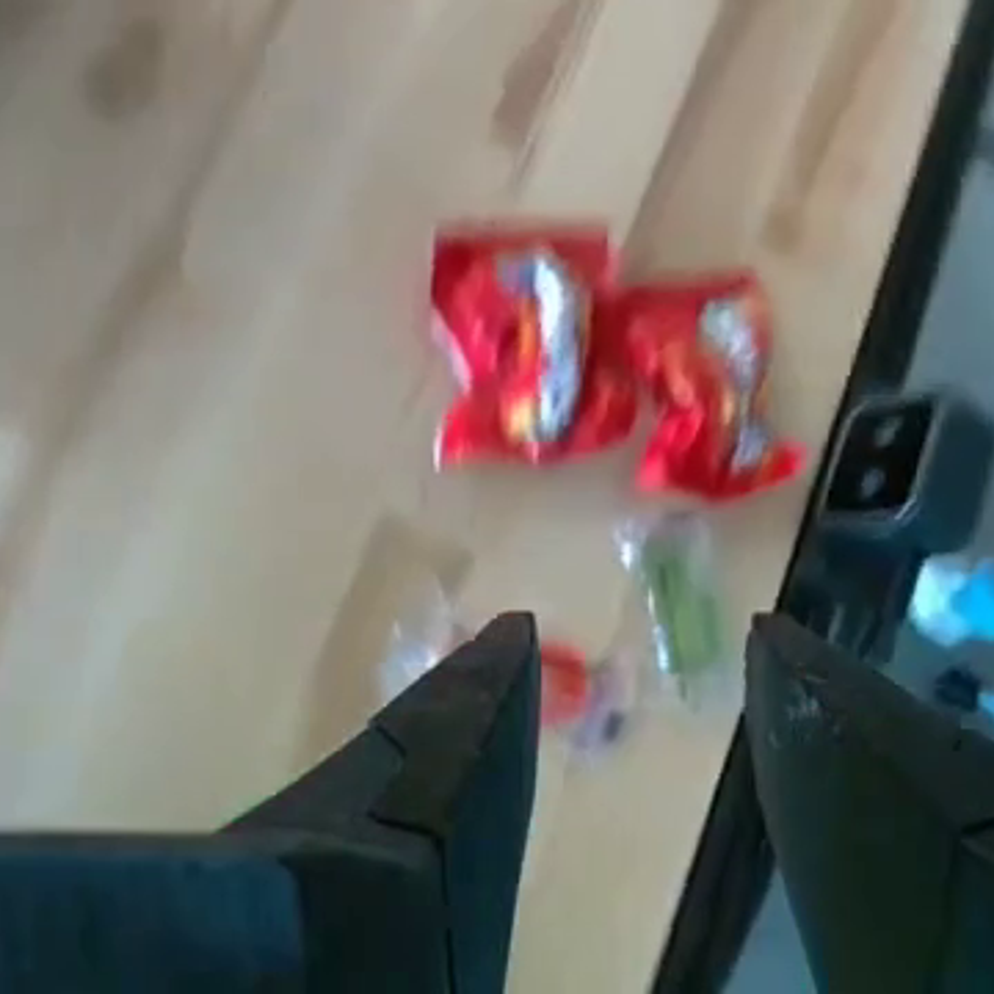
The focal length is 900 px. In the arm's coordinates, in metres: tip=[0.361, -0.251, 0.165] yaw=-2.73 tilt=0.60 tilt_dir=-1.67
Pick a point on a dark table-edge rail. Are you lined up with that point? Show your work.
Dark table-edge rail: pixel (890, 310)
Spot straight below the gripper: (423, 658)
Gap right in the picture ≈ 0.168 m
Gap up in the picture ≈ 0.127 m
Picture right, in the arm's axes = (cos(yaw), sin(yaw)) = (cos(-2.73), sin(-2.73)) = (-0.916, -0.400)
Picture up, in the arm's axes = (-sin(yaw), cos(yaw)) = (0.400, -0.916)
Move = gap right * picture right + gap up * picture up = 0.168 * (-0.916, -0.400) + 0.127 * (0.400, -0.916) = (-0.103, -0.184) m
New position = tip + move = (0.361, -0.251) + (-0.103, -0.184) = (0.258, -0.435) m
Length of the move = sqrt((-0.103)^2 + (-0.184)^2) = 0.211 m
Lined up (within 0.02 m)? 0.211 >= 0.02, so no
